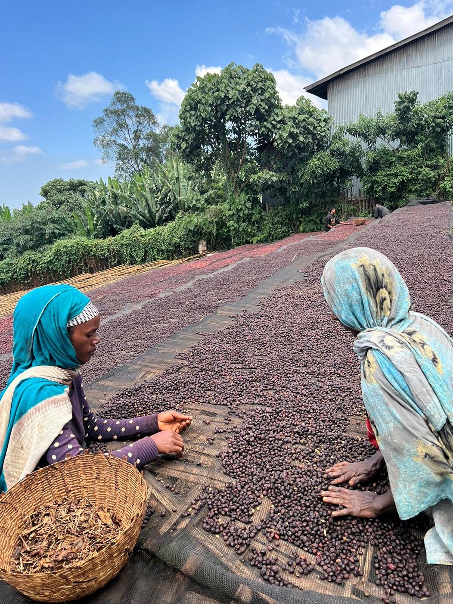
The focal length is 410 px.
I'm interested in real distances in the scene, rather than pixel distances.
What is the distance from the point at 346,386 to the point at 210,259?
10954mm

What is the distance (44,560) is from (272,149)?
17173mm

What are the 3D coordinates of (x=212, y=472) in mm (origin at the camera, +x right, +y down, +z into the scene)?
(-70, 846, 2046)

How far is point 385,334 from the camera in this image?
1.37m

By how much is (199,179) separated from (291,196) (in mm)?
4319

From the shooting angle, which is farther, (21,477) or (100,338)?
(100,338)

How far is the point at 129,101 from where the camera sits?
1313 inches

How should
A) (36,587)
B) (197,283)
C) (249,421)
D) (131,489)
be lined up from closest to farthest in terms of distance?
(36,587) → (131,489) → (249,421) → (197,283)

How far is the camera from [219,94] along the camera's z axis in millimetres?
15168

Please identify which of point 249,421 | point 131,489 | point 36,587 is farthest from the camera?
point 249,421

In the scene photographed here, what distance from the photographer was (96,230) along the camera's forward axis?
19124mm

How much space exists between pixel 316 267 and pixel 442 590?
5.66 meters

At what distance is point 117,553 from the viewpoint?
1402 mm

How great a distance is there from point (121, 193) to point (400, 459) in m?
19.0

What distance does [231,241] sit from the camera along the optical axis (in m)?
16.9

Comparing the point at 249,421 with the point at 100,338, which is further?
the point at 100,338

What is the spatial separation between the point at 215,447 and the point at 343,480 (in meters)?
0.73

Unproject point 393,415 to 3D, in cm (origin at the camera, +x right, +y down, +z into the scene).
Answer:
(55, 37, 133)

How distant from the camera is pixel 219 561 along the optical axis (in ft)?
5.11

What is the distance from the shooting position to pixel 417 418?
1307 millimetres

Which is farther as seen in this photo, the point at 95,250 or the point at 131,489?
the point at 95,250

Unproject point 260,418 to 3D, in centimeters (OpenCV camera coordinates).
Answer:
(20, 70, 245)

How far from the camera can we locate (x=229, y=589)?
55.0 inches
